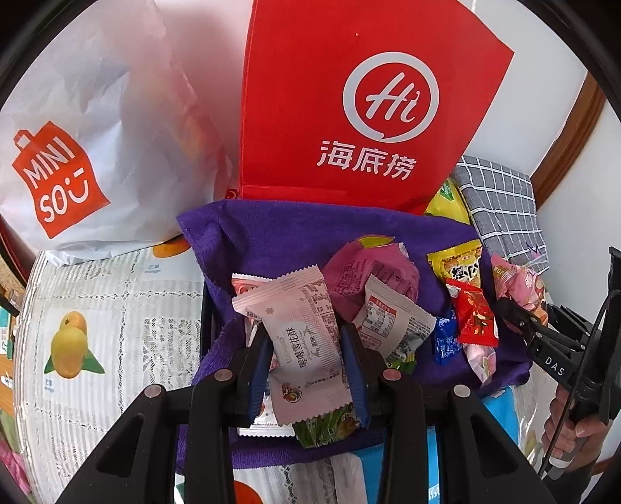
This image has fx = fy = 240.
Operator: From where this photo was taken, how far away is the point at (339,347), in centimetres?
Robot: 10.8
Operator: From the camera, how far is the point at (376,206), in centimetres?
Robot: 24.5
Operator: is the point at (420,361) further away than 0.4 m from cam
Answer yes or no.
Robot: No
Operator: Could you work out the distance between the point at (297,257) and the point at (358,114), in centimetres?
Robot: 13.7
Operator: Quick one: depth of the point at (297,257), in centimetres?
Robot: 22.4
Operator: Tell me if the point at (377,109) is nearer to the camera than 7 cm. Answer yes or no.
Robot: No
